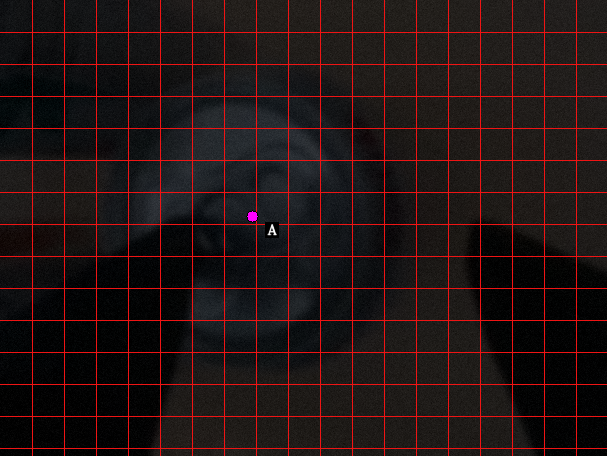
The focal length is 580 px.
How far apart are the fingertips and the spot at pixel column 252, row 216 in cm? approximately 1.7 cm
